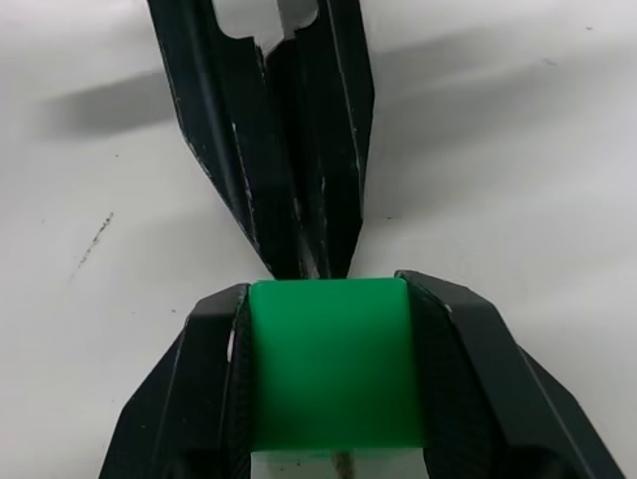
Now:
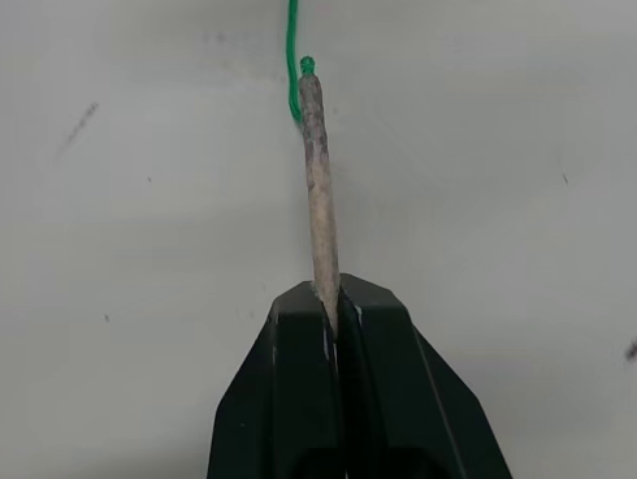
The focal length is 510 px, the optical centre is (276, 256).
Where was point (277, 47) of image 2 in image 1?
hidden
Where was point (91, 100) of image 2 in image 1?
[106, 207]
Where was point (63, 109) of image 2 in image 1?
[75, 218]
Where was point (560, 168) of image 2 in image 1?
out of view
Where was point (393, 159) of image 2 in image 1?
[459, 279]
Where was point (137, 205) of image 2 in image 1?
[159, 339]
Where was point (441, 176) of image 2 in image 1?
[519, 300]
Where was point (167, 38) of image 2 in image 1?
hidden
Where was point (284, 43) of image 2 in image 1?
hidden
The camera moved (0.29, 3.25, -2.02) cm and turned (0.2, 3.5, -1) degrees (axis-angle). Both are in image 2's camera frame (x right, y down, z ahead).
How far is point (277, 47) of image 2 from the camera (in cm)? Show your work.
Match in image 1: hidden, so can't triangulate
Estimated depth ≈ 15.3 cm
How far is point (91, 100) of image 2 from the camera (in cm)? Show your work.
Match in image 1: (106, 207)
Lens distortion: small
With the camera's turn undone = (106, 207) rotated by (-0.2, -3.5, 1) degrees = (72, 204)
Shift in y = 204 − 100 = 104 px
Pixels from centre = 204 − 256 = -52 px
Depth = (focal length × move down − pixels from centre × move ahead) ÷ shift = (510 × 3.25 − (-52) × (-2.02)) ÷ 104 = (1657.5 − 105.04) ÷ 104 = 1552.46 ÷ 104 = 14.9 cm
